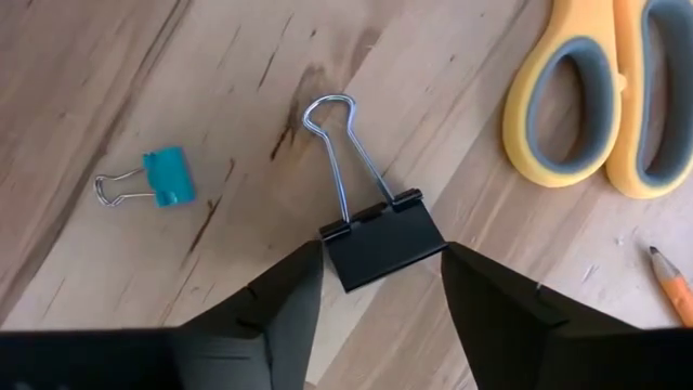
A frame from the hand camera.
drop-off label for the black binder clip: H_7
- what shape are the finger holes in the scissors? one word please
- oval
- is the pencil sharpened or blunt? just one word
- sharpened
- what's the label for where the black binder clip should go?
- the black binder clip should go to H_7.
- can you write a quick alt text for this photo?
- a black binder clip by the gripper's jaws on a wooden surface, with a teal clip, scissors and a pencil nearby.
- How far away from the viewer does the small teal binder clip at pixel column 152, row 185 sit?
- 99 millimetres
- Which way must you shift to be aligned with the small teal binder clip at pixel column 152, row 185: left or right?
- left
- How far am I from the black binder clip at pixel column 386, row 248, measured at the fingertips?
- 6 millimetres
